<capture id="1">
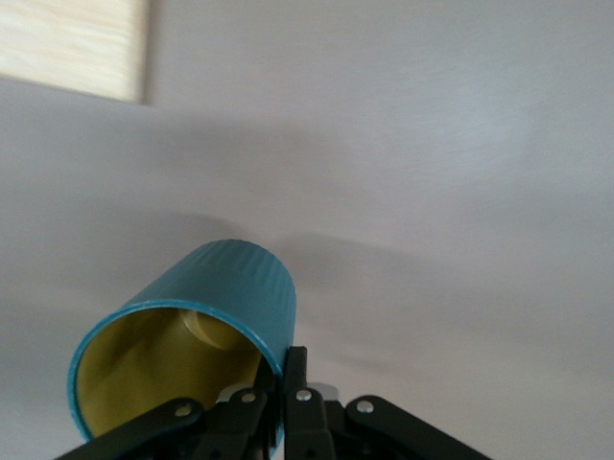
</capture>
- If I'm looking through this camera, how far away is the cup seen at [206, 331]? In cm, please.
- around 22.6 cm
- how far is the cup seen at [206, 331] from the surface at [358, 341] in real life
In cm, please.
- around 13.4 cm
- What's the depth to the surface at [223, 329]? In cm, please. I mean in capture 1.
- around 22.6 cm
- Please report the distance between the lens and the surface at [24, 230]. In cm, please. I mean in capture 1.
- around 29.4 cm
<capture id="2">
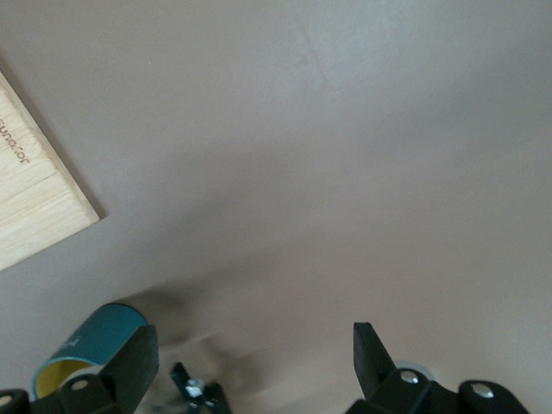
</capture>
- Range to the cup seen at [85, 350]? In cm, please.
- around 32.4 cm
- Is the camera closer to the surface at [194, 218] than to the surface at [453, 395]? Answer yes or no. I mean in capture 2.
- no
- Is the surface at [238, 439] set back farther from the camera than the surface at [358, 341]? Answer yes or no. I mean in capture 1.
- no
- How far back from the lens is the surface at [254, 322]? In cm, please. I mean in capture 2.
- around 41.2 cm
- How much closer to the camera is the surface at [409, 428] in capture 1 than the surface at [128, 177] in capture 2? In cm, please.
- 26.2 cm
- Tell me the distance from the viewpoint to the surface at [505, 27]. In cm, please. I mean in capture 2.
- around 32.9 cm
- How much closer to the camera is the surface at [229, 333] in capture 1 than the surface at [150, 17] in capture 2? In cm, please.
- 9.2 cm
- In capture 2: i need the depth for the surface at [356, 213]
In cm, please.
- around 37.8 cm
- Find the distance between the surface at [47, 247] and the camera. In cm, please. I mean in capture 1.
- around 29.6 cm
